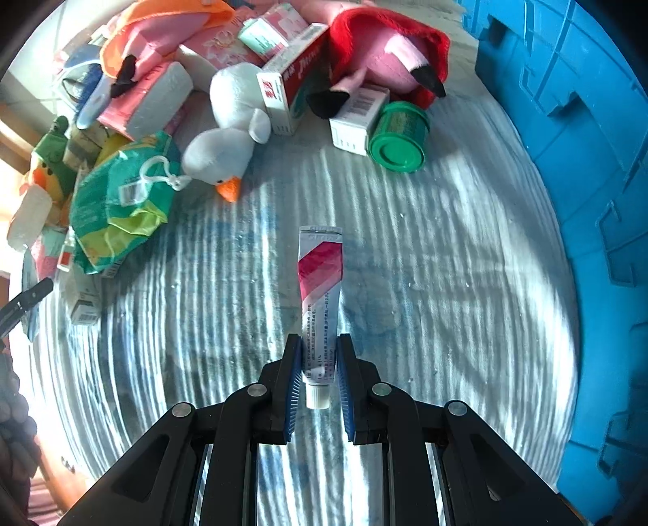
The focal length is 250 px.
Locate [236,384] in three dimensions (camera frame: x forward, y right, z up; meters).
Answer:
(0.141, -0.053, -0.070)

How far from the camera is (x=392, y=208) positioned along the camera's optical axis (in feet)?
0.51

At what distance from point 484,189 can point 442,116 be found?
82mm

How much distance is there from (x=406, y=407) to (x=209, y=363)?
0.425ft

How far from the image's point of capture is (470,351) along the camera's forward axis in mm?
127

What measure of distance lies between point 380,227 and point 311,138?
92 millimetres

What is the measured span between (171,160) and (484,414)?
0.862 ft

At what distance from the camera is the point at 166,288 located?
6.20 inches

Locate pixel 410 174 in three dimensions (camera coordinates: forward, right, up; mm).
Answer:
(159, 65, 71)

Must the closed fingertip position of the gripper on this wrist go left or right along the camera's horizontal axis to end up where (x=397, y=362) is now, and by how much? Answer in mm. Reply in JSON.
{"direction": "right", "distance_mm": 44}

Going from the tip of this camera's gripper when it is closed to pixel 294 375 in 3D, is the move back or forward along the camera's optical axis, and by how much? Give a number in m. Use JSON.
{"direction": "back", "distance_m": 0.044}

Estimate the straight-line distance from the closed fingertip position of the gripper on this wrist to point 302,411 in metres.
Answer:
0.05

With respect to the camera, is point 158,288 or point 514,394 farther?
point 158,288

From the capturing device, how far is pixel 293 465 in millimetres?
130

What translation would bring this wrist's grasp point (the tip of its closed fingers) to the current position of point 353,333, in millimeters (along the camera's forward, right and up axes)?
(12, 18, 2)

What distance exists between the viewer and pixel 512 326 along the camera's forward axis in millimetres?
124

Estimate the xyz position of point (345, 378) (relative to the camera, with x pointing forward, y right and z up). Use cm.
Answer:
(8.2, 0.9, -3.7)

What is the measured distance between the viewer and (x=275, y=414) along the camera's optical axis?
66 mm

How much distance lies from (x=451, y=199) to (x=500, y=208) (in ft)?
0.14

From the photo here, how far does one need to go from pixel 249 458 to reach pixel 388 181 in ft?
0.56

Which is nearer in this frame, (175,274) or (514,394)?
(514,394)

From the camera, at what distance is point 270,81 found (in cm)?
12.6

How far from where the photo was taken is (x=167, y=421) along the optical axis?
0.05 meters
